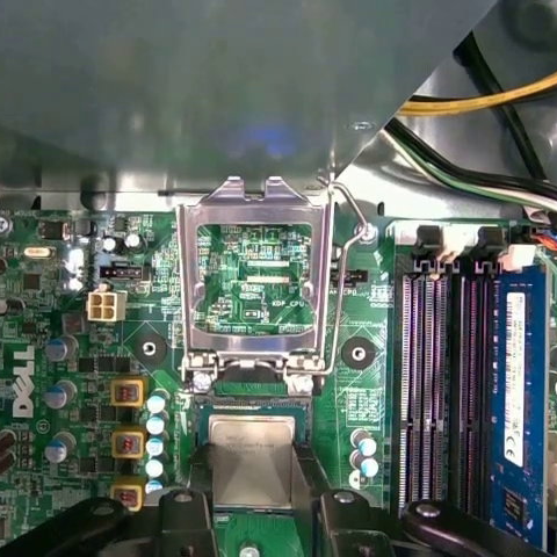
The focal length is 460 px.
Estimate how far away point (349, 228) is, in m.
0.166
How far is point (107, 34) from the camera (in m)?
0.065
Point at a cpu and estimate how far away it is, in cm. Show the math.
Position in the image: (251, 463)
Edge pixels: (249, 507), (253, 416)
Size in the image = sqrt((253 - 249)^2 + (507 - 416)^2) = 91 px
Real size: about 3.2 cm
Depth = focal length * real size / size in the image = 460 * 3.2 / 91 = 16.2 cm
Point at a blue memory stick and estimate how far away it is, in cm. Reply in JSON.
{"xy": [515, 382], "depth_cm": 14.3}
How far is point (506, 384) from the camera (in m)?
0.147
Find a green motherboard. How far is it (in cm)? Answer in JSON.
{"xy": [30, 312], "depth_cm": 16.8}
